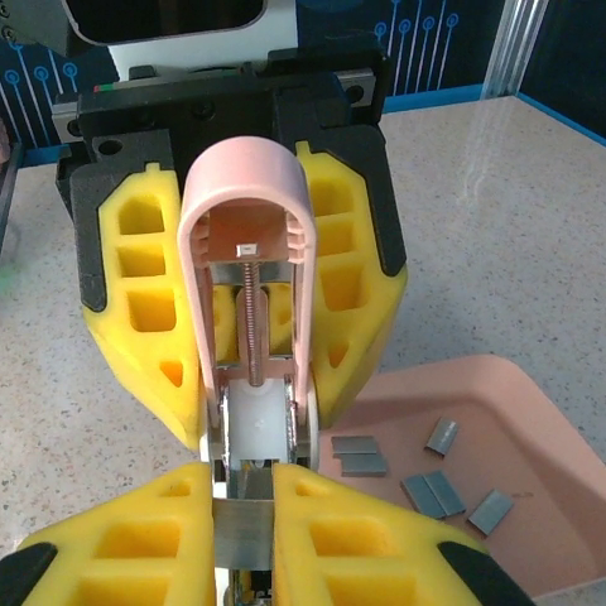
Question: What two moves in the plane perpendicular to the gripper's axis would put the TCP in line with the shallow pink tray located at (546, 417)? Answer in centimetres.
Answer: right 17.6 and down 10.9

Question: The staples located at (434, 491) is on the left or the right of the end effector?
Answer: right

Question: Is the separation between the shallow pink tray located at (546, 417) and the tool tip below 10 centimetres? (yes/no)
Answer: No.

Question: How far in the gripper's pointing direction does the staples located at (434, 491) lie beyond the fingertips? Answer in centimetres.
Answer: 13.9

